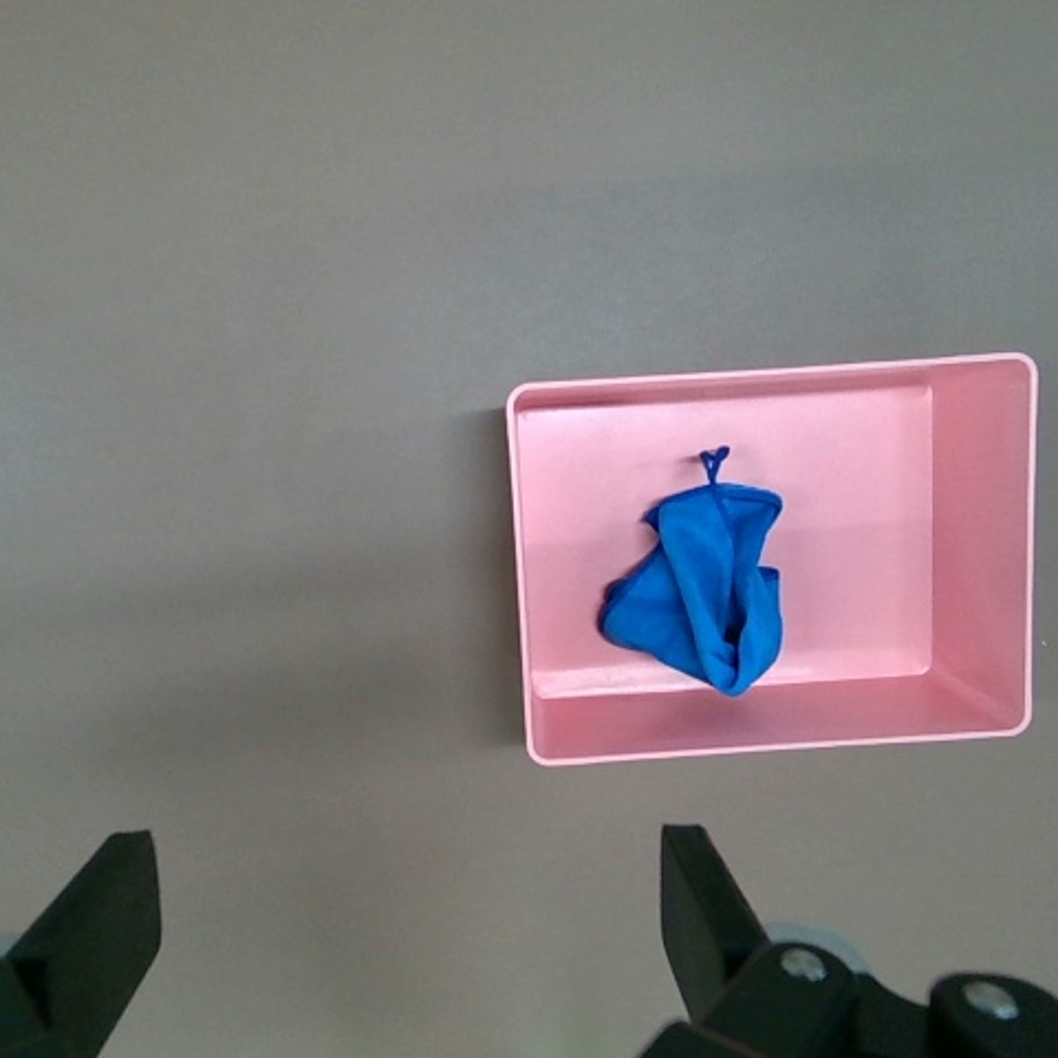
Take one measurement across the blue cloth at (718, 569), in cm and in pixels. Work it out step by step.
Actual size ≈ 13.5 cm
Opposite edges: (671, 664), (758, 490)
Size in pixels = √((758 − 671)² + (664 − 490)²) = 195 px
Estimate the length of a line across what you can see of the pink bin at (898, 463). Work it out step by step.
Actual size ≈ 33.1 cm
Opposite edges: (519, 576), (1031, 542)
Size in pixels = √((1031 − 519)² + (576 − 542)²) = 513 px
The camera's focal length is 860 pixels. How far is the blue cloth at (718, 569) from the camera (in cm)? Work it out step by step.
Distance = focal length × actual size / size in pixels = 860 × 13.5 / 195 = 59.5 cm
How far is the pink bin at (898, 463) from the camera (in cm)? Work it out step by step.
Distance = focal length × actual size / size in pixels = 860 × 33.1 / 513 = 55.5 cm
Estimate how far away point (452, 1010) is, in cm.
67.4
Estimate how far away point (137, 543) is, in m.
0.63
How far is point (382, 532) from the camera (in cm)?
62.4
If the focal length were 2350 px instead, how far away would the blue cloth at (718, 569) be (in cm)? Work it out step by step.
Distance = focal length × actual size / size in pixels = 2350 × 13.5 / 195 = 162.7 cm
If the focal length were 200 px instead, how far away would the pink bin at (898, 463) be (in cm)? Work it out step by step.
Distance = focal length × actual size / size in pixels = 200 × 33.1 / 513 = 12.9 cm
